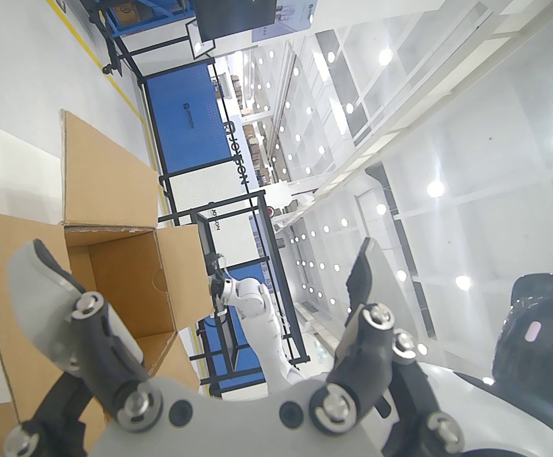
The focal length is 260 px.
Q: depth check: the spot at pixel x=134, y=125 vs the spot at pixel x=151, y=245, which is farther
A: spot at pixel x=134, y=125
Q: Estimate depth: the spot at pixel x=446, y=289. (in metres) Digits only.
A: 4.90
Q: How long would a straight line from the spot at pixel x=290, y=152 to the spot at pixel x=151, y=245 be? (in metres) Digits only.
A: 6.09
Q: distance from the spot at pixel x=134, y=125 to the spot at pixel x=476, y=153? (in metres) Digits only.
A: 4.94
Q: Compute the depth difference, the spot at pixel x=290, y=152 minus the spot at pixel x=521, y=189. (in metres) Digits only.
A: 2.32
